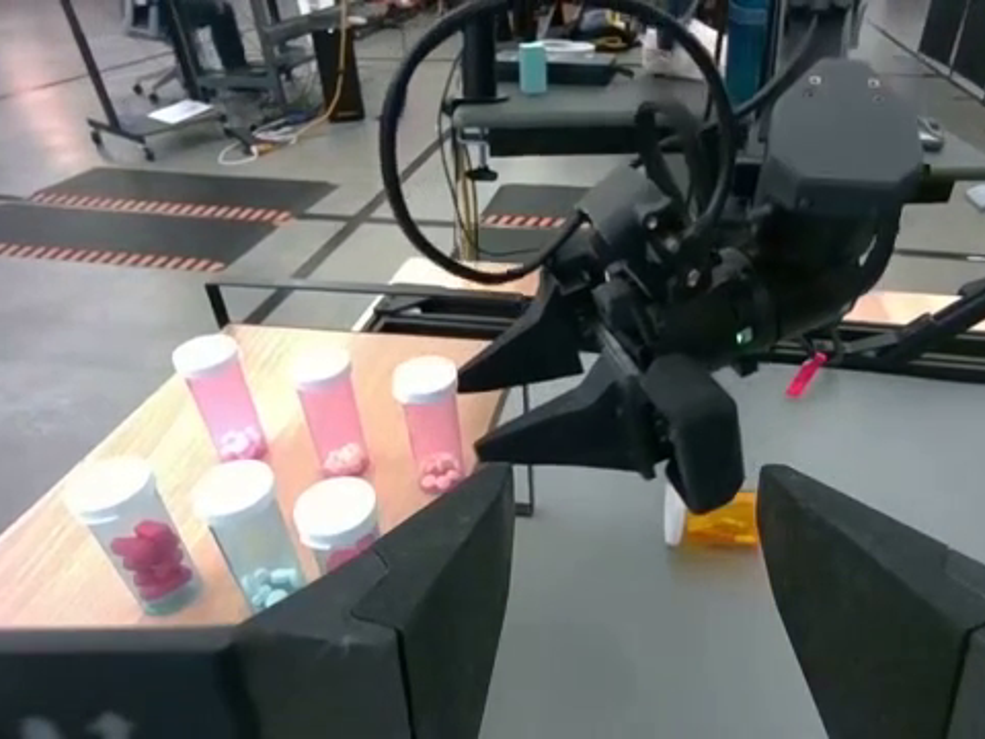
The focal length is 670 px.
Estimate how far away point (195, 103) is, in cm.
384.2
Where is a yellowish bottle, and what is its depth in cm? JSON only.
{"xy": [725, 526], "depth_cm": 46.1}
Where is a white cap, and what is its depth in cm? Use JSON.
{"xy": [337, 503], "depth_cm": 22.7}
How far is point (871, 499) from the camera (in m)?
0.503
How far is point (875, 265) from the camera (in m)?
0.307
